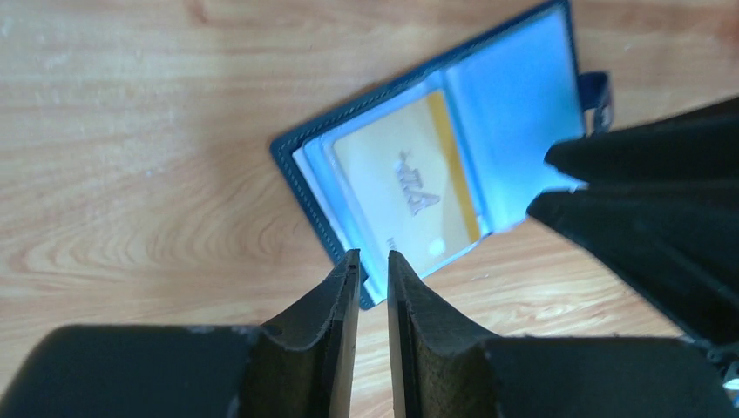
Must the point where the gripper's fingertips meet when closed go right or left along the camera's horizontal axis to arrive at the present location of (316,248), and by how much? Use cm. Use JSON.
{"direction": "left", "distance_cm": 2.8}

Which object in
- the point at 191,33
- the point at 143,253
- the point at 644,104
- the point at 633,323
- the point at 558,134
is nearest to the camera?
the point at 191,33

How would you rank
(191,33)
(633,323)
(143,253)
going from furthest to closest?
(633,323), (143,253), (191,33)

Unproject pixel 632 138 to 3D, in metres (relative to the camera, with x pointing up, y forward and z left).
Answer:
(0.029, 0.145, -0.099)

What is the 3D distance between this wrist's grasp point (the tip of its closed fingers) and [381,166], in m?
0.043

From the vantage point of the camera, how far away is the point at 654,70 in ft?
0.729

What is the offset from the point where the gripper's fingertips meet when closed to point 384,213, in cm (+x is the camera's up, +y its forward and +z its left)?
(1.7, 3.0, -0.5)

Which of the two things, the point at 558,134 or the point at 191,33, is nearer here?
the point at 191,33

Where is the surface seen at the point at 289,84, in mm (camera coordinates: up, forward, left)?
(52, 153, 35)

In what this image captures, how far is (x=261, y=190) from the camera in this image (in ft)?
0.539

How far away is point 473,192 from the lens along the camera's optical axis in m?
0.194

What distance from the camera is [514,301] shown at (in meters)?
0.252

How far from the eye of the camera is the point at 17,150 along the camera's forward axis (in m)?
0.129

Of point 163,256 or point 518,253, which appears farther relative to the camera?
point 518,253

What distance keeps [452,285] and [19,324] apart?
203 mm

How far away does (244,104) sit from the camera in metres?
0.149

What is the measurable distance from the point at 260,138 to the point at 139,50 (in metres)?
0.051

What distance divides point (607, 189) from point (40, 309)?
22.3cm

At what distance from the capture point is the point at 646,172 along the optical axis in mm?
151

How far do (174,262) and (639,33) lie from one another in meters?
0.268

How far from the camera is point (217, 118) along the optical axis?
14.8 cm

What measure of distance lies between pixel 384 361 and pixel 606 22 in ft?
0.743

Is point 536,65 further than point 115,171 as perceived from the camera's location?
Yes

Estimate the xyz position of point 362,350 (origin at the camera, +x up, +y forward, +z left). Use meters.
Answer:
(-0.080, 0.219, 0.008)

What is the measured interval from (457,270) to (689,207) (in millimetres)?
124

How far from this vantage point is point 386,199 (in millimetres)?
176

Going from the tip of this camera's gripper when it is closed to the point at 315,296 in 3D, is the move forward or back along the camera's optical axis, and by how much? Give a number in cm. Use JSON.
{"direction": "back", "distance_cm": 5.4}
